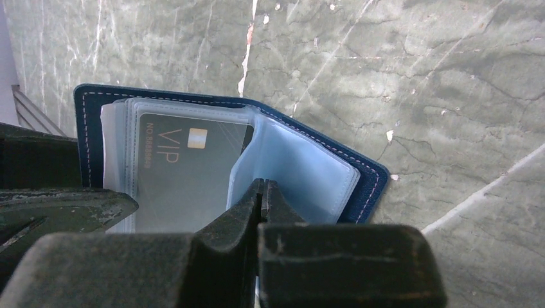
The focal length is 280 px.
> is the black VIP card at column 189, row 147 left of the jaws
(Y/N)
Y
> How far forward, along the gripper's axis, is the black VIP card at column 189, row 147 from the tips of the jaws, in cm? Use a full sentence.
To be level with the black VIP card at column 189, row 147, the gripper must still advance 1.1 centimetres.
